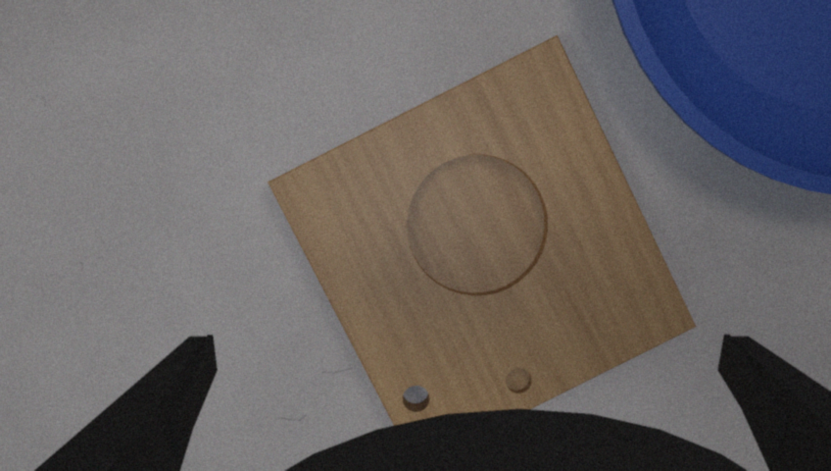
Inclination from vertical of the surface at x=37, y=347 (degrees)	90
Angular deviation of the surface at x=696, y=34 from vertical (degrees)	70
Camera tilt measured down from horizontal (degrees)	85
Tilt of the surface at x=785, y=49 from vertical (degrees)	90
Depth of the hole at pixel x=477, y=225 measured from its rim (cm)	0.6
